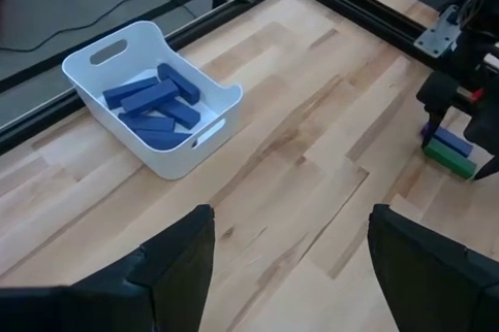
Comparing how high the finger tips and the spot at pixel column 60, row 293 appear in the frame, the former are higher.
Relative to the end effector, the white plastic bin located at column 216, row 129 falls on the left.
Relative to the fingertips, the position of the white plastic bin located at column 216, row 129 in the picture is higher.
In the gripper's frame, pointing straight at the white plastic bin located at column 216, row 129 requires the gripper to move down.
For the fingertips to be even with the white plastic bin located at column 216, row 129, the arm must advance 30.6 cm.
